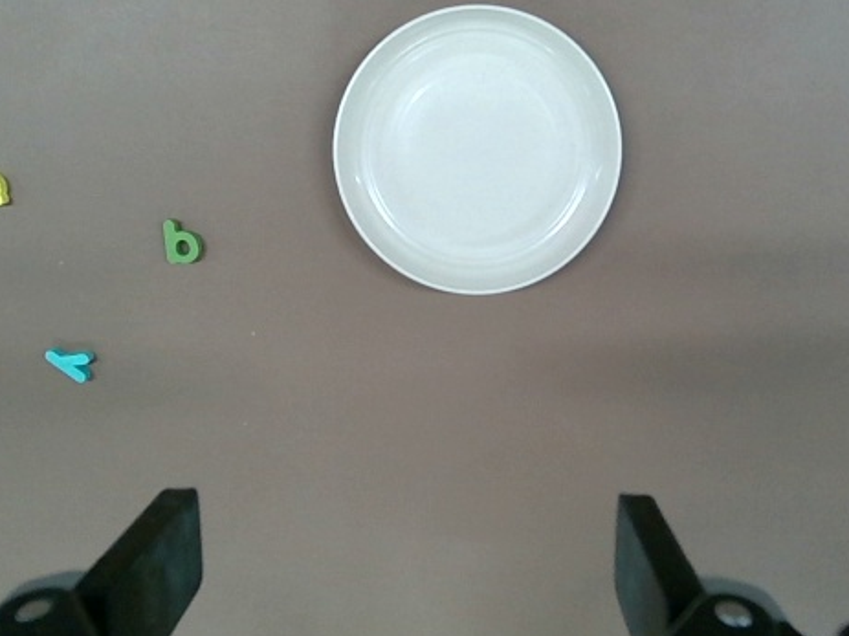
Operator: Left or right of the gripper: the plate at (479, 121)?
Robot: Right, as far as I can tell.
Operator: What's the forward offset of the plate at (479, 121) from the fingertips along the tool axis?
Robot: I'd say 35.3 cm.
